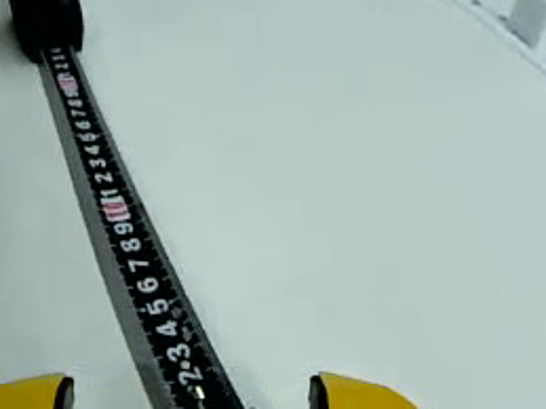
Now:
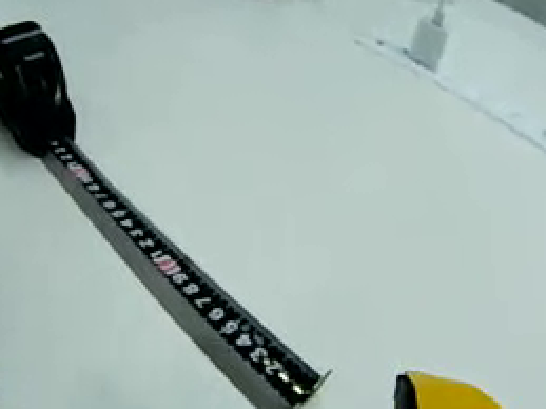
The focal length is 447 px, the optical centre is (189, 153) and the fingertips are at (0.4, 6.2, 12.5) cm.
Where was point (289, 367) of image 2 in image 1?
[210, 382]
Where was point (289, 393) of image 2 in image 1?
out of view
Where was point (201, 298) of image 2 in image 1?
[137, 259]
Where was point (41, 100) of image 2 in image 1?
out of view
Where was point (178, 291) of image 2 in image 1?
[112, 245]
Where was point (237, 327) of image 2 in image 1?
[166, 309]
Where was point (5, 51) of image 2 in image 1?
out of view
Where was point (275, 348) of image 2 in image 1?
[201, 351]
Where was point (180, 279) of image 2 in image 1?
[123, 230]
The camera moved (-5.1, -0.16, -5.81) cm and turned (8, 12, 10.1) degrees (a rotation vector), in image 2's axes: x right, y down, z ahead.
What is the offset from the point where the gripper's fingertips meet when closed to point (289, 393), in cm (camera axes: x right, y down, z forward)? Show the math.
In image 1: out of view, so can't triangulate
Depth: about 17.1 cm
Right of the camera: about 4.4 cm
Down from the camera: about 10.4 cm
From the fingertips = (right, down, depth) - fingertips = (4.4, 10.4, 17.1) - (0.4, 6.2, 12.5) = (4.0, 4.2, 4.6) cm
Between the fingers? no
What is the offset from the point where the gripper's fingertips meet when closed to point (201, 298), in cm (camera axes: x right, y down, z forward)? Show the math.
In image 1: (137, 259)
Lens distortion: small
With the camera's turn undone = (137, 259) rotated by (-8, -12, -10.1) degrees = (61, 351)
Parallax in x = 61 - 201 = -140 px
Pixels from centre = 61 - 189 = -128 px
Depth = (focal length * move right - pixels from centre * move ahead) / parallax = (447 * (-5.1) - (-128) * (-5.81)) / (-140) = (-2279.7 - 743.68) / (-140) = -3023.38 / (-140) = 21.6 cm
Right of the camera: about 0.6 cm
Down from the camera: about 7.3 cm
From the fingertips = (right, down, depth) - fingertips = (0.6, 7.3, 21.6) - (0.4, 6.2, 12.5) = (0.2, 1.1, 9.1) cm
Between the fingers? no
